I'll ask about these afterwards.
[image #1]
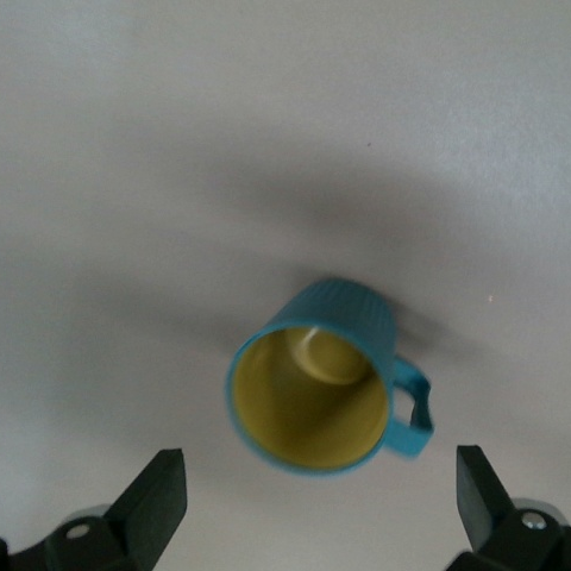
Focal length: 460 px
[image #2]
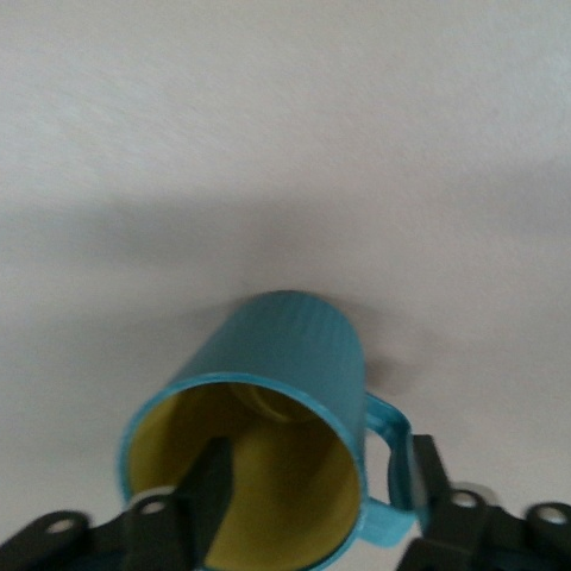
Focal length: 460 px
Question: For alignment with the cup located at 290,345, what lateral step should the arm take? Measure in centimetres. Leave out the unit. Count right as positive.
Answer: -1.1

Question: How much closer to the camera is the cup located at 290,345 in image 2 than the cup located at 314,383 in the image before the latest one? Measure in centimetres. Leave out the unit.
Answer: 13.4

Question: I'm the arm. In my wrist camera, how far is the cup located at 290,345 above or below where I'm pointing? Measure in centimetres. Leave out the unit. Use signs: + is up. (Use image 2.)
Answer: 3.9

